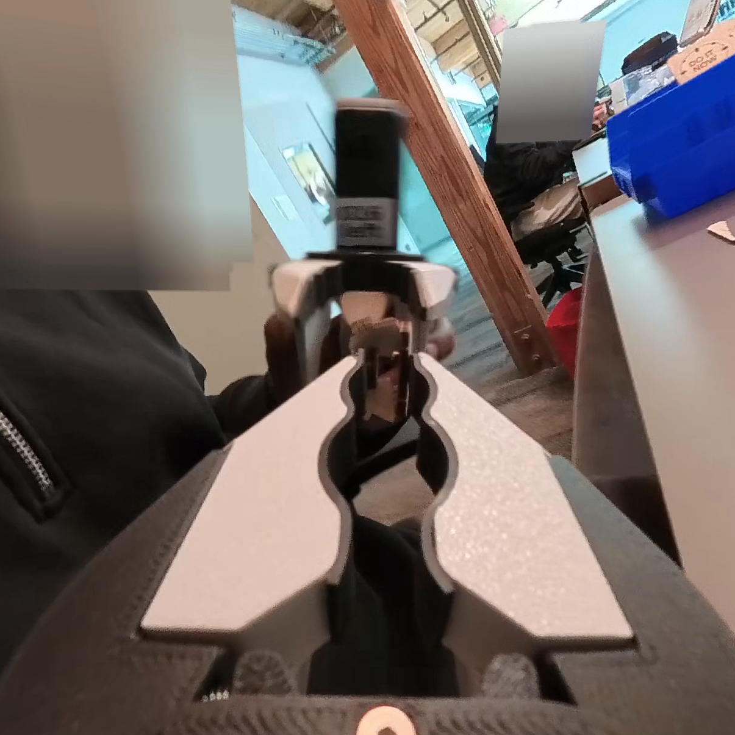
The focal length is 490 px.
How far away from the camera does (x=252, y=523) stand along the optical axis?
0.256 ft

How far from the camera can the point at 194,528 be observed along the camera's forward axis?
78 mm

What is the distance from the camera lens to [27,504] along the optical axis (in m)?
0.180

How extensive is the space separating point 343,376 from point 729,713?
90mm

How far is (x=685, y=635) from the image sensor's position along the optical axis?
0.059m

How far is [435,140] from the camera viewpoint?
1.856 m

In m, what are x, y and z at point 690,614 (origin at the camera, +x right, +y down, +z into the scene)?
(0.044, 0.033, 0.062)

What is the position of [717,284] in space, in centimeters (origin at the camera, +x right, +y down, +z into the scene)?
(21.2, -4.9, 29.1)

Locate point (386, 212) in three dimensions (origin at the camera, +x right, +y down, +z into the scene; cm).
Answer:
(1.3, -9.2, 30.6)

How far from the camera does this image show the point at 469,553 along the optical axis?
0.072 m

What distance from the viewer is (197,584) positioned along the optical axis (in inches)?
2.71

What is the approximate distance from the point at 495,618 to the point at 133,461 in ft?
0.680

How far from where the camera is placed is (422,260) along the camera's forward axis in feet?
0.889

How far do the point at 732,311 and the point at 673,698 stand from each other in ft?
0.862

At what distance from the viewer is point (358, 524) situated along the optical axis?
249 mm
